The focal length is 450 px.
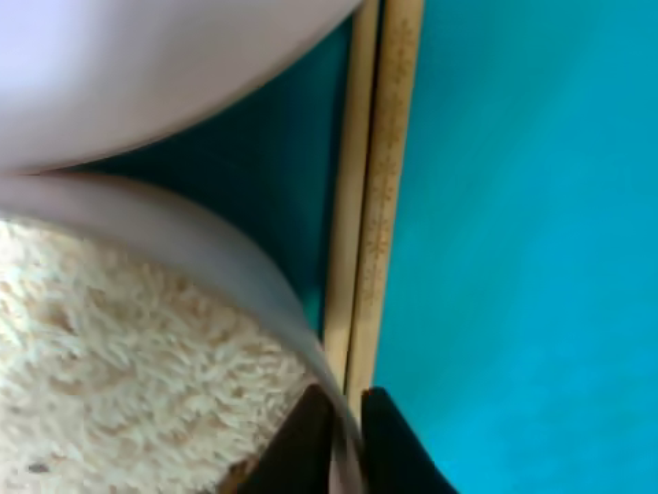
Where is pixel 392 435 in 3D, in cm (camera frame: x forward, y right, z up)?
(6.9, 1.0, -2.9)

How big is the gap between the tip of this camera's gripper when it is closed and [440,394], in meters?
0.051

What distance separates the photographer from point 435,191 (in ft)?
0.342

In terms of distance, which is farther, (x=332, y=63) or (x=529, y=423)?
(x=529, y=423)

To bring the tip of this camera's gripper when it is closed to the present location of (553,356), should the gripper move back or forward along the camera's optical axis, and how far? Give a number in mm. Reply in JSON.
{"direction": "forward", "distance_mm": 34}

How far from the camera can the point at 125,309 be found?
0.099 metres

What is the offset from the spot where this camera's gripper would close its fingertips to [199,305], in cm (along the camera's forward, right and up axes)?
(0.4, -3.2, 2.1)

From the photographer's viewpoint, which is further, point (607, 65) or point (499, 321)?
point (499, 321)

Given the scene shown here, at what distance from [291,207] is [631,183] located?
0.083 meters

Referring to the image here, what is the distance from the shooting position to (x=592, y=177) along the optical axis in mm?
105

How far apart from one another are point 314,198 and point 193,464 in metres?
0.073

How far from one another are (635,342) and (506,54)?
96 mm

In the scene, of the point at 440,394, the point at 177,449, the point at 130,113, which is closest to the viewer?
the point at 130,113

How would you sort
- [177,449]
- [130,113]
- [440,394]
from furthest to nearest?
[440,394]
[177,449]
[130,113]

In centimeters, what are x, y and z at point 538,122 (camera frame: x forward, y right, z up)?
(9.8, 4.7, 2.8)

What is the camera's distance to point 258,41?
86 mm

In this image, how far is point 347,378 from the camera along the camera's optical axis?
0.396 feet

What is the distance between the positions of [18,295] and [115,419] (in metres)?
0.036

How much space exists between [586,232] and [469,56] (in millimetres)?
55

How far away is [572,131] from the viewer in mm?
99

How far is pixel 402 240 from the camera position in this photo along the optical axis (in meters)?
0.110

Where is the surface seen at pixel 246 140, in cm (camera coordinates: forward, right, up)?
(9.6, -1.8, 2.3)

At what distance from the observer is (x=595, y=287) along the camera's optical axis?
4.69 inches

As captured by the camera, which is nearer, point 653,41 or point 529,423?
point 653,41

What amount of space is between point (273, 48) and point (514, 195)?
0.064 meters

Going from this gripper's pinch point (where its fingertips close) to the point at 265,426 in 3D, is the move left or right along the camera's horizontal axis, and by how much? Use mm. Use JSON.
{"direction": "left", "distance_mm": 19}

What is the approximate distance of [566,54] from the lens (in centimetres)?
9.2
